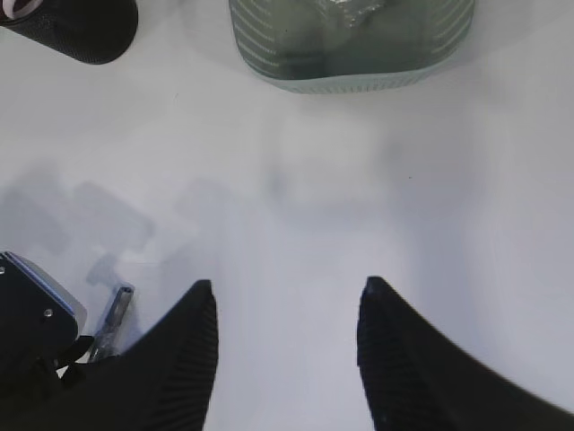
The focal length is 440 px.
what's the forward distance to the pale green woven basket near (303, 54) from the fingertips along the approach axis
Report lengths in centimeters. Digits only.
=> 28
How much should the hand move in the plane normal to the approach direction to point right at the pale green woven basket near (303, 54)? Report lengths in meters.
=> 0.02 right, 0.03 up
